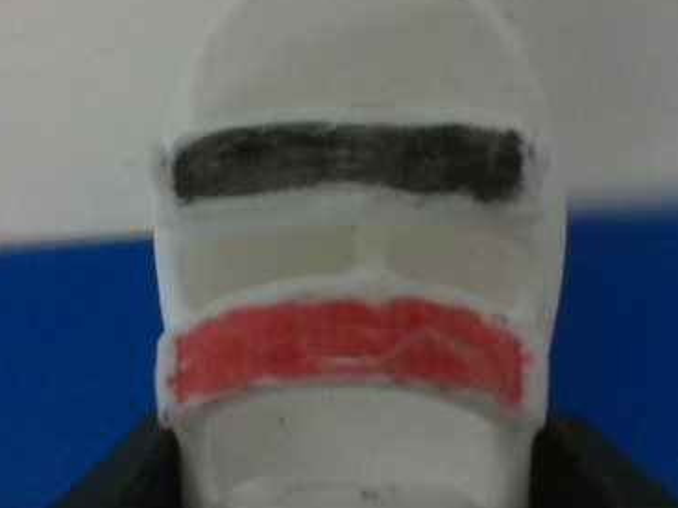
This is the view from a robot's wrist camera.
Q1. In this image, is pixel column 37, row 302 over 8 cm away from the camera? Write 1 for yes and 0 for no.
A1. 1

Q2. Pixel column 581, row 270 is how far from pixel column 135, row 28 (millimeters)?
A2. 101 mm.

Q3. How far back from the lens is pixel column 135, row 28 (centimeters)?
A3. 17.0 cm.

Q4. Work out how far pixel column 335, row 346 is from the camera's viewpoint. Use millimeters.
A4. 88 mm.

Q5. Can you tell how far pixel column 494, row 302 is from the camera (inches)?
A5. 3.9 in.

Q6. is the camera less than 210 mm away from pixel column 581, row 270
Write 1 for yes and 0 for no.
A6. 1

